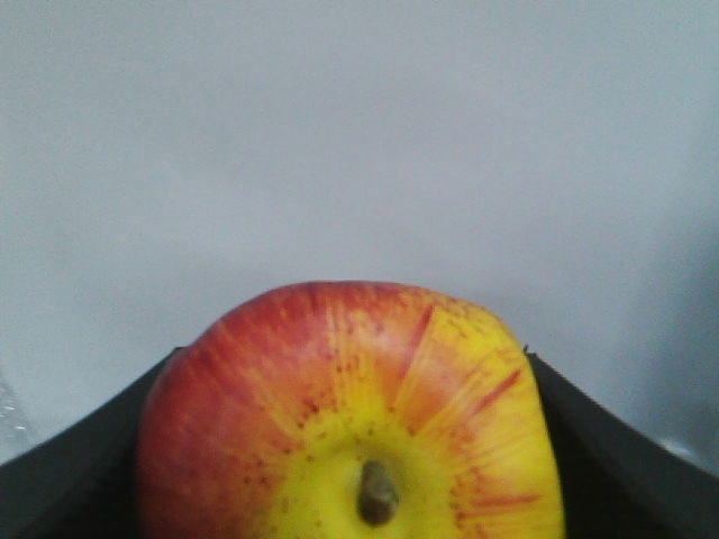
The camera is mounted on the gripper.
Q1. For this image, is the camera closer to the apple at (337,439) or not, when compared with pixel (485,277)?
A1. yes

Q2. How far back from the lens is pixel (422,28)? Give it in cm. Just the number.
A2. 19.0

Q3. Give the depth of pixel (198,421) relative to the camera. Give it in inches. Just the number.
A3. 3.1

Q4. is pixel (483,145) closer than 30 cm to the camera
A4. yes

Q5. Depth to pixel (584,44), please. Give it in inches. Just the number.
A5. 7.3

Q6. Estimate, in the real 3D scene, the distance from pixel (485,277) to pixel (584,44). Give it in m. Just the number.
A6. 0.089

